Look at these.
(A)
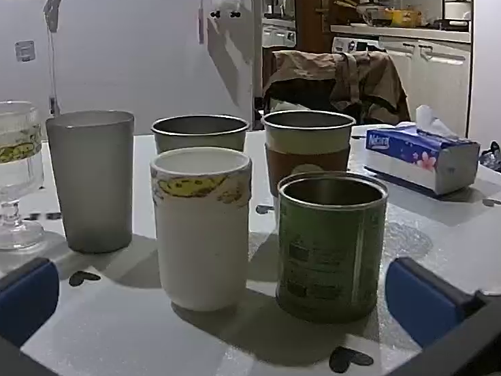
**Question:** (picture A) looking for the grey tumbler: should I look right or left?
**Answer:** left

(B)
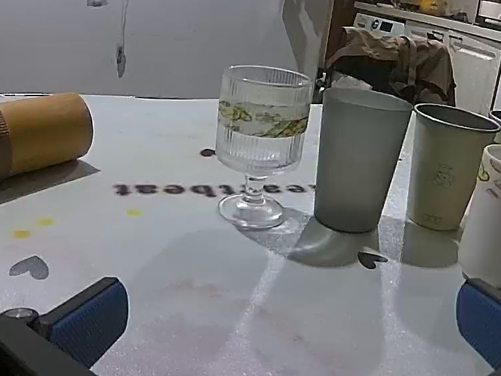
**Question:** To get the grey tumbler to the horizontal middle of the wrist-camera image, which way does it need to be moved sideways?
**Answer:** left

